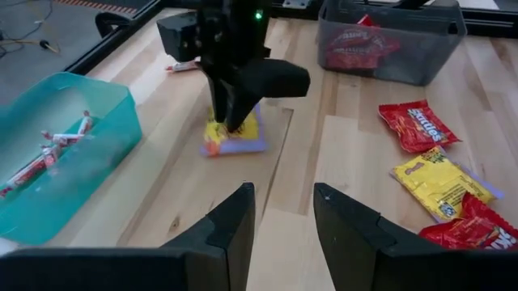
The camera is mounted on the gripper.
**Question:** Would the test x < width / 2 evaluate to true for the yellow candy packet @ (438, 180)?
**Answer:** no

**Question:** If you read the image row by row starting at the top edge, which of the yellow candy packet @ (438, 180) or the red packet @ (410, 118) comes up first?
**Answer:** the red packet

